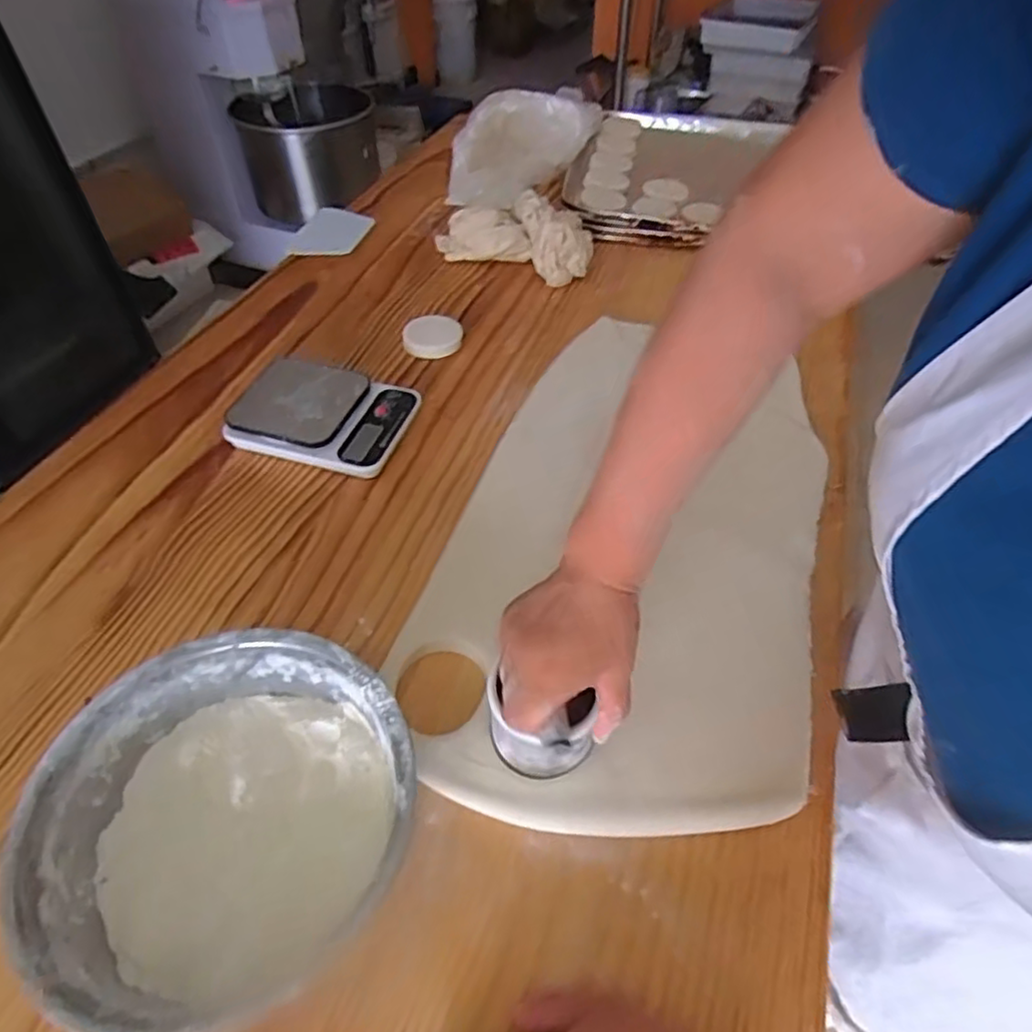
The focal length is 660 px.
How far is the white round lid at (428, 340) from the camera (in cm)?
81.7
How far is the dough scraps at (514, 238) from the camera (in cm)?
91.1
